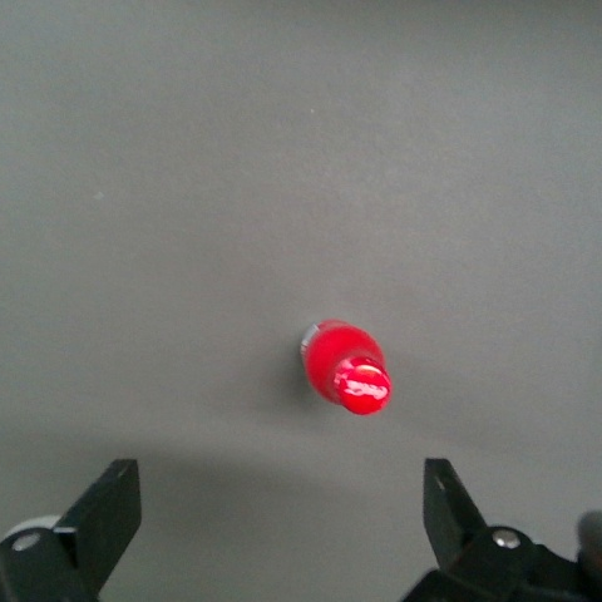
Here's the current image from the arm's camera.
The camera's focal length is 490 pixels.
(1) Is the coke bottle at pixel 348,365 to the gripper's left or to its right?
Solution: Pretty sure it's right.
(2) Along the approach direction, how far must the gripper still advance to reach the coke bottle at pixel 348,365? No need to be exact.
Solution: Roughly 4 in.
